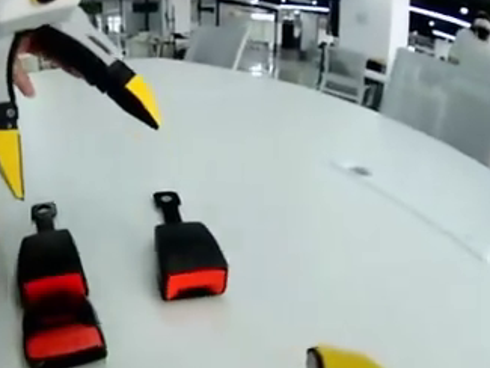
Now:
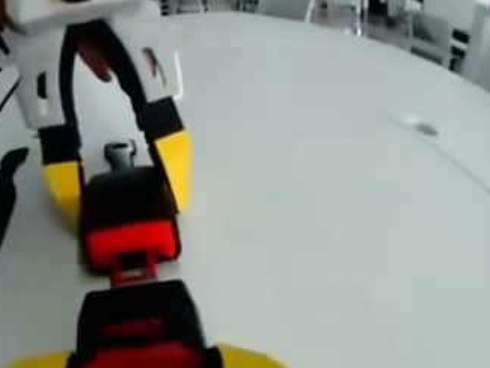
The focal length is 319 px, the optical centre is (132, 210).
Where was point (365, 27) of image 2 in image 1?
[277, 63]
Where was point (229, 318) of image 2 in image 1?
[281, 309]
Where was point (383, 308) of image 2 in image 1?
[361, 289]
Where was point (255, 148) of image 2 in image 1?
[245, 196]
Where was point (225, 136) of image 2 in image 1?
[218, 187]
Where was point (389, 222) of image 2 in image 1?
[349, 239]
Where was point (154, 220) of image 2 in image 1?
moved
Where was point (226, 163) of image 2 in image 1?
[230, 209]
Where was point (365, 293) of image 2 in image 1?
[348, 282]
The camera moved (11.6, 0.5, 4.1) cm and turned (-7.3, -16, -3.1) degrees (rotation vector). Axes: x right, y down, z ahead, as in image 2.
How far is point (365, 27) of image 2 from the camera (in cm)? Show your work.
Same point in image 1: (277, 63)
Lens distortion: too large to triangulate
Depth ≈ 366.0 cm
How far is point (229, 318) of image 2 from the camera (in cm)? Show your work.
Same point in image 1: (281, 309)
Lens distortion: too large to triangulate
Depth ≈ 13.9 cm
